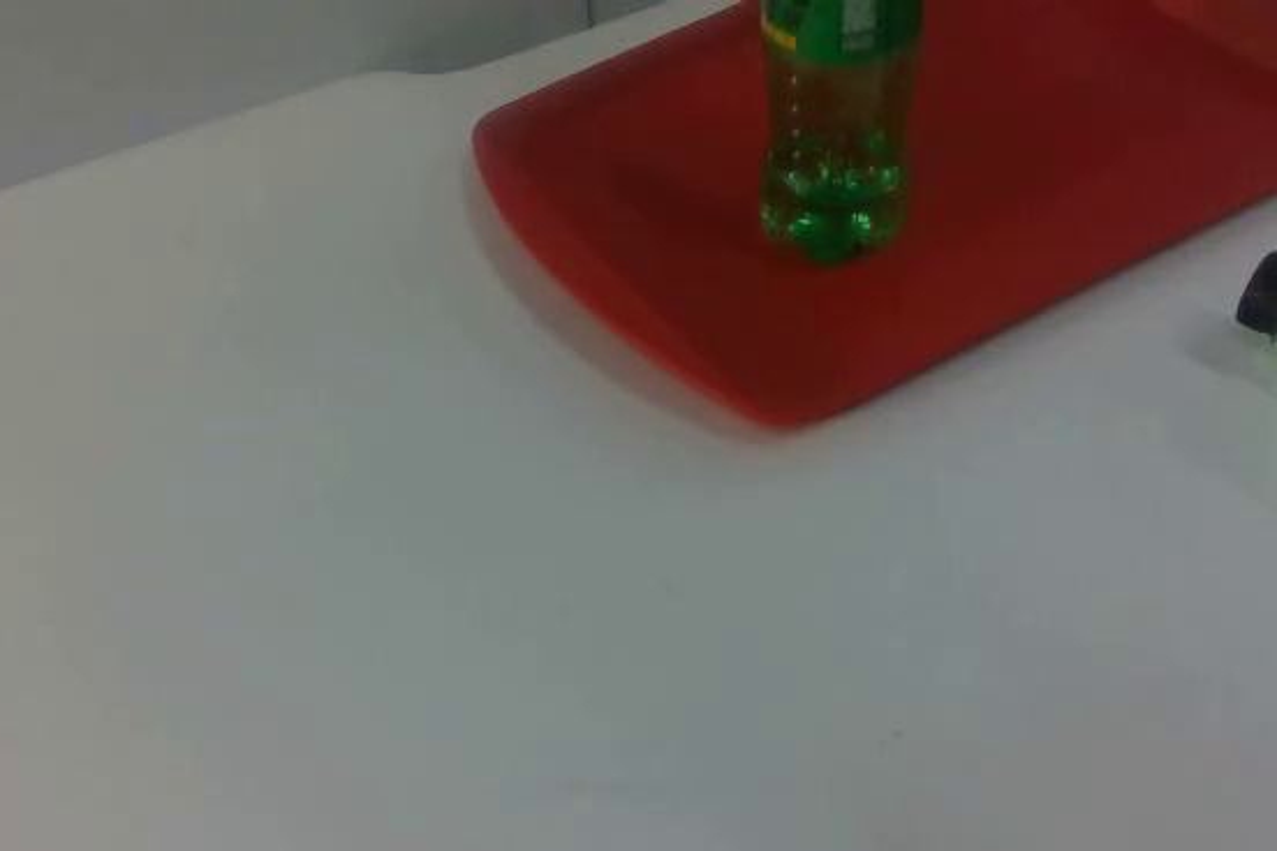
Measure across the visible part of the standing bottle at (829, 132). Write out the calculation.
Physical span: about 5.4 cm
Endpoints: (769, 132), (905, 132)
Span in pixels = 905 - 769 = 136 px
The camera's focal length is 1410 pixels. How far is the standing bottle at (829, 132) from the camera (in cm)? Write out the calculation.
Depth = focal length * physical span / span in pixels = 1410 * 5.4 / 136 = 56.0 cm
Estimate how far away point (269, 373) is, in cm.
60.5
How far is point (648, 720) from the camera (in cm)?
47.2
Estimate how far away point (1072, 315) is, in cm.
57.3
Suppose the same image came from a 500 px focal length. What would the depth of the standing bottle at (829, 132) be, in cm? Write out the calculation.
Depth = focal length * physical span / span in pixels = 500 * 5.4 / 136 = 19.9 cm
